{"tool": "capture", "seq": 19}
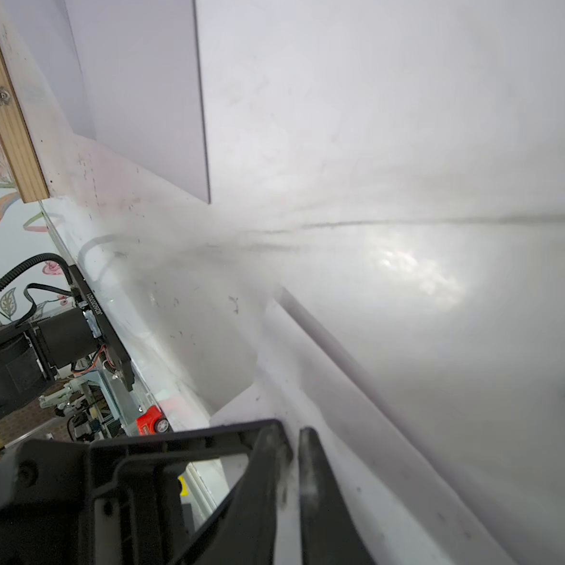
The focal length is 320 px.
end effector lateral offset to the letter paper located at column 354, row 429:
right by 2 cm
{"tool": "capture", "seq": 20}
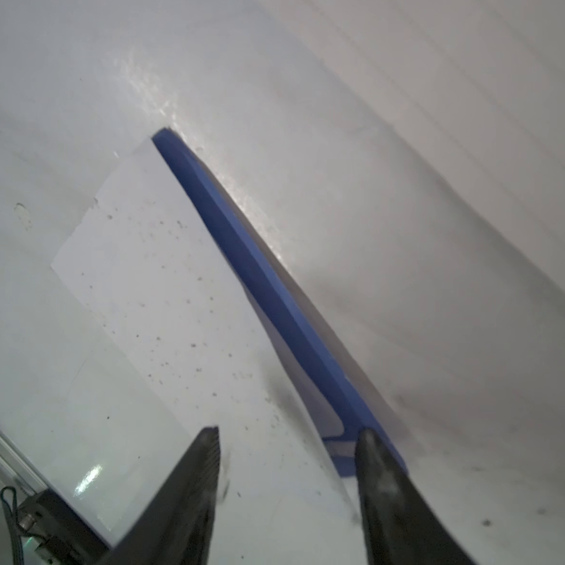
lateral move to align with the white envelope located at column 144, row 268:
left by 5 cm
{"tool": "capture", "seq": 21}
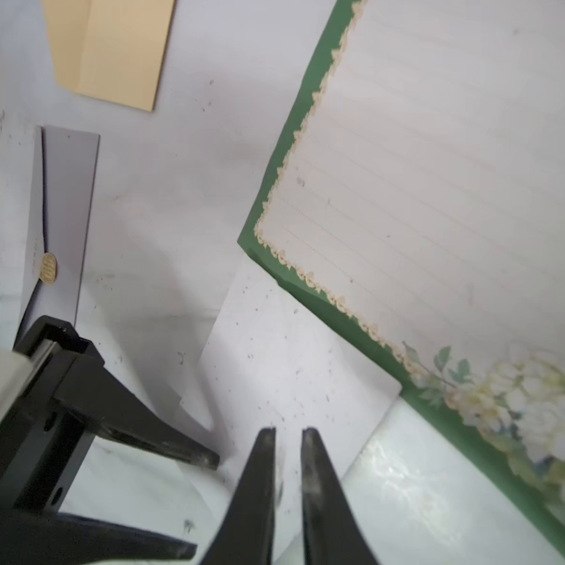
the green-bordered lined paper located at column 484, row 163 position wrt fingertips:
right by 6 cm / up by 7 cm / forward by 5 cm
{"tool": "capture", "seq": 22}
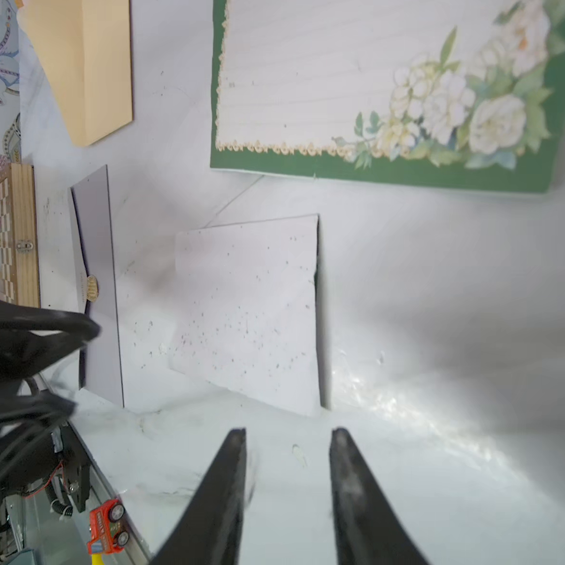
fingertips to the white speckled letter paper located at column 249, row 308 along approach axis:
9 cm
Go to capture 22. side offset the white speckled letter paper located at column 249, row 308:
left by 2 cm
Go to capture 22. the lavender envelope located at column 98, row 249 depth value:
33 cm
